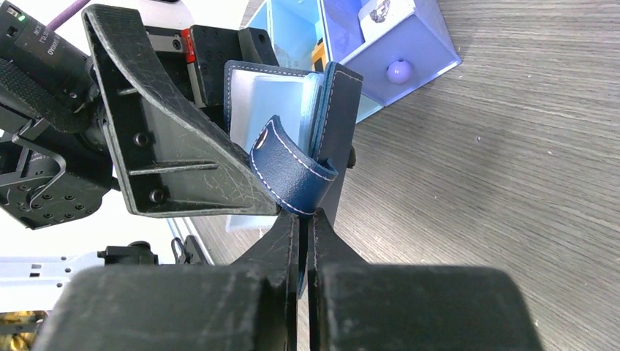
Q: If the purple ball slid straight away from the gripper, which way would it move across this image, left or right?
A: right
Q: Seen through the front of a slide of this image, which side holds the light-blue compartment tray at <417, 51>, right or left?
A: right
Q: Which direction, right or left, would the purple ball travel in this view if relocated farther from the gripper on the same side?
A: right
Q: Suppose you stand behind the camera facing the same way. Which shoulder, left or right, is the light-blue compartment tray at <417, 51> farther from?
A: left
